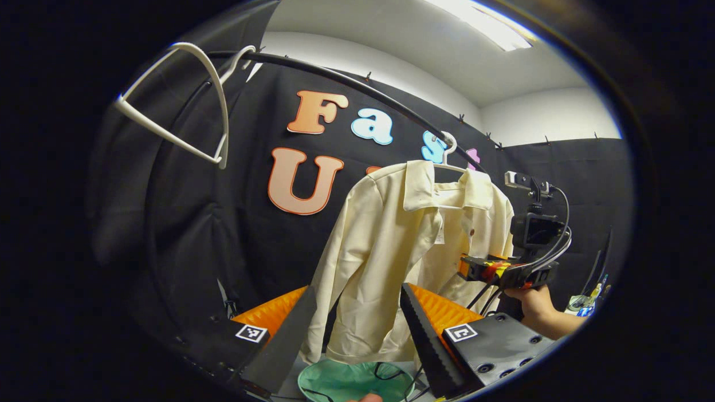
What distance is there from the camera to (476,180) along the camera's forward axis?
32.4 centimetres

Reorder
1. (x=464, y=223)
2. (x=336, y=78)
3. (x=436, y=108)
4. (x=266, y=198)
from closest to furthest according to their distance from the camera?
(x=336, y=78)
(x=464, y=223)
(x=266, y=198)
(x=436, y=108)

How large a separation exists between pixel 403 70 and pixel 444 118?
1.202m

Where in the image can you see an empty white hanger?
(181, 98)

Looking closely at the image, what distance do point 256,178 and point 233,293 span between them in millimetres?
686

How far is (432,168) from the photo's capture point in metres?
0.359

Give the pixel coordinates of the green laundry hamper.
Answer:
(353, 384)

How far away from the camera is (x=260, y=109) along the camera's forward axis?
2.400 ft

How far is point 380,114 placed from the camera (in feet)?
2.942

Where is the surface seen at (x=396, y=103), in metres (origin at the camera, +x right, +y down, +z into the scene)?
(0.067, -0.191, 0.272)

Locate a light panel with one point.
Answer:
[479,21]

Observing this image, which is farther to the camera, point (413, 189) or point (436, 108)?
point (436, 108)

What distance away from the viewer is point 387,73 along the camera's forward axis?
1472mm

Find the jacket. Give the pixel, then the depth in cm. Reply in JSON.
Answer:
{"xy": [393, 253], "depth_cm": 35.2}

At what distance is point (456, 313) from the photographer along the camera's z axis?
0.086 metres

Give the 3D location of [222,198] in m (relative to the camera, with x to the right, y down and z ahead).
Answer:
(-0.595, -0.013, 0.651)

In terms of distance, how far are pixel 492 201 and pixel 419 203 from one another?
167 mm

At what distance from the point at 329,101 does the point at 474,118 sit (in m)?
2.262

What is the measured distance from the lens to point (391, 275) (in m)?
0.346

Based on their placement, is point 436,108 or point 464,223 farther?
point 436,108

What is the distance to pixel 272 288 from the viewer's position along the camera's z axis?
742 mm
